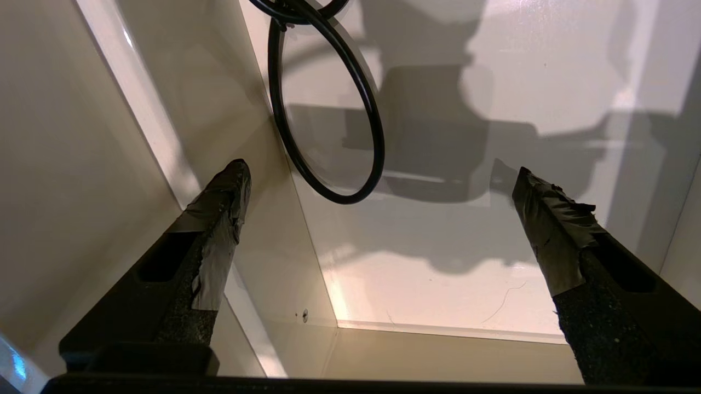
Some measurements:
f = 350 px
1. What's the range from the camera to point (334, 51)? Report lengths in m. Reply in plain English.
The camera is 0.15 meters from point (334, 51).
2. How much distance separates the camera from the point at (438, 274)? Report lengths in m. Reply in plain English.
That's 0.21 meters.
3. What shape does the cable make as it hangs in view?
It makes a rounded, oval loop.
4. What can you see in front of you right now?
I can see my two dark gripper fingers, a looped black cable, and pale panels with shadows cast on them.
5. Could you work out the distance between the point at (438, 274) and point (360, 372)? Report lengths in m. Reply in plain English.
Roughly 0.08 meters.
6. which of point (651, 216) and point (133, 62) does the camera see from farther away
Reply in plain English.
Farther: point (651, 216)
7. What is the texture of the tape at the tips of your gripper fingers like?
Torn and wrinkled
